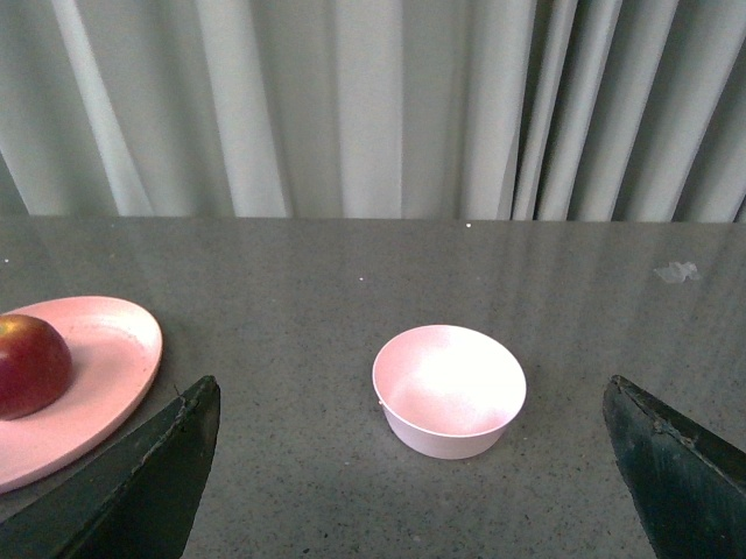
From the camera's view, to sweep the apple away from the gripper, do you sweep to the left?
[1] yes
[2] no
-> 1
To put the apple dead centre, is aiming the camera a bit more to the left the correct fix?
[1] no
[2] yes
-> 2
